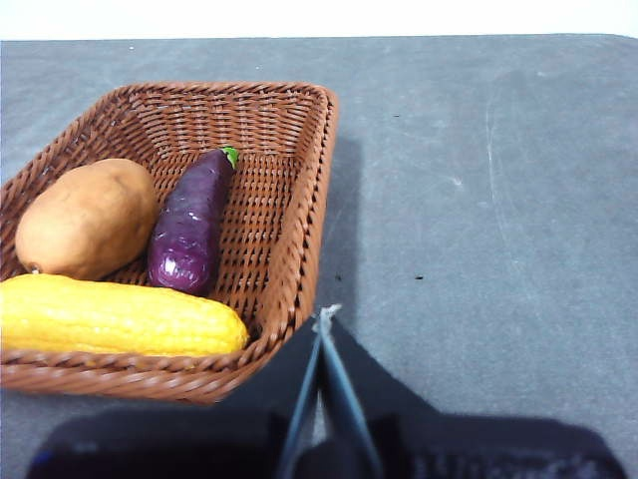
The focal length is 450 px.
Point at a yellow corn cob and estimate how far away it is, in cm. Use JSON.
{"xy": [115, 317], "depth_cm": 20.5}
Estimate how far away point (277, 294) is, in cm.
21.2
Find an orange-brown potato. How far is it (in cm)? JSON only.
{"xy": [88, 219], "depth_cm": 23.8}
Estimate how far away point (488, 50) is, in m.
0.619
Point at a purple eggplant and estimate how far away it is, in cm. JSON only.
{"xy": [191, 223], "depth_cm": 25.1}
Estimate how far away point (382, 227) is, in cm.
33.4
